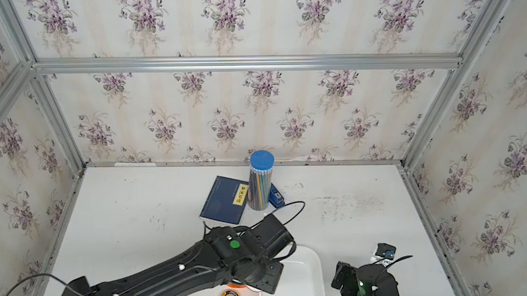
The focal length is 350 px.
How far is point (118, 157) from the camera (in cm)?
125.1
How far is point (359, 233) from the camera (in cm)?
107.8
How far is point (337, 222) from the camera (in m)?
1.085
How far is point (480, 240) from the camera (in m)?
0.954
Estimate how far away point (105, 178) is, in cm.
119.5
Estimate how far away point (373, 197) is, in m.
1.144
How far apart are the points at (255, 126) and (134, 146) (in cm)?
43.1
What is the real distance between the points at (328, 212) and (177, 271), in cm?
72.9
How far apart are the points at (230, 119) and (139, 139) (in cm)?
32.5
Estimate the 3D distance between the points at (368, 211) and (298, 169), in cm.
28.1
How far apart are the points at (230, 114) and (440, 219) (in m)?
0.761
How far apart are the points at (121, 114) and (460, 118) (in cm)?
104.1
